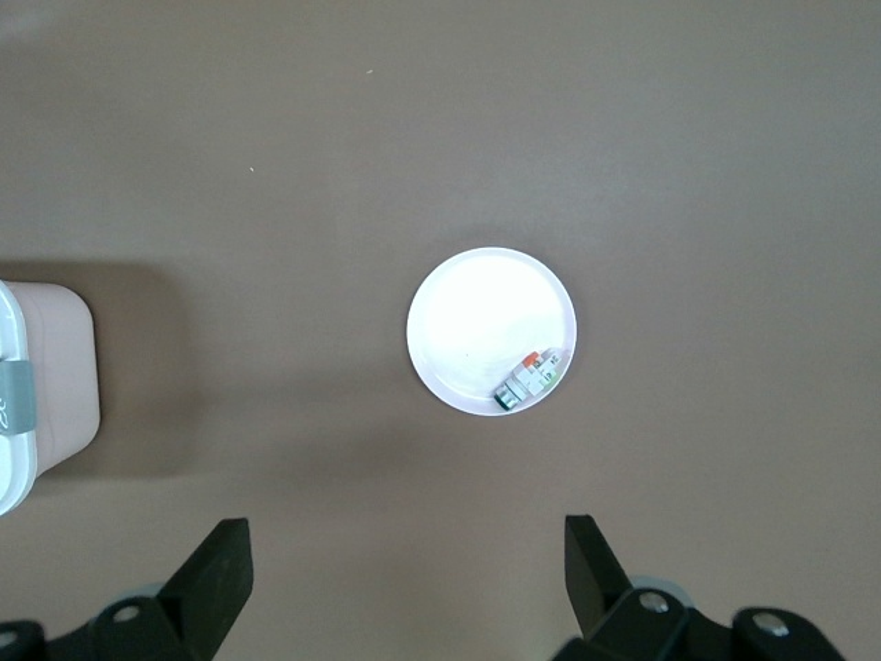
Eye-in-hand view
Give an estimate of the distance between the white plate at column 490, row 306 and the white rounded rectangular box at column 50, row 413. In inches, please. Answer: 17.9 inches
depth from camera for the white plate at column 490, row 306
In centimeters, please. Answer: 59.0 centimeters
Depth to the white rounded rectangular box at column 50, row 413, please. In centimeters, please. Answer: 51.4 centimeters
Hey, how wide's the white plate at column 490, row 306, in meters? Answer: 0.184 meters
